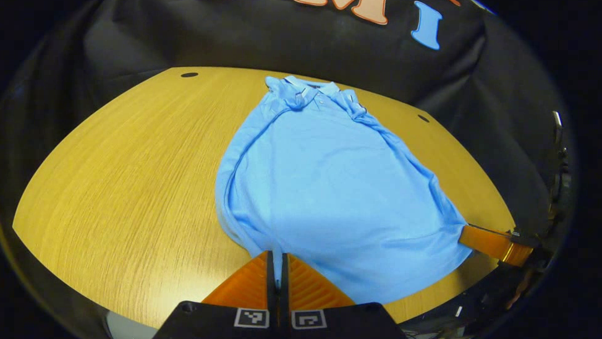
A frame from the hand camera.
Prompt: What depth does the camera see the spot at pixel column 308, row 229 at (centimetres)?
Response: 18.3

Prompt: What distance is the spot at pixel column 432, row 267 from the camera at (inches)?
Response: 6.6

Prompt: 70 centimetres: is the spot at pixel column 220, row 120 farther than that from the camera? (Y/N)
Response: N.

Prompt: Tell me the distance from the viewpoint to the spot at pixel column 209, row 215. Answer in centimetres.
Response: 16.7

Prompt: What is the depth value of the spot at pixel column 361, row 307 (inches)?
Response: 2.6

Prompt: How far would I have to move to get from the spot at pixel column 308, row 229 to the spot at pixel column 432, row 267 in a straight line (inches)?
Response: 6.5

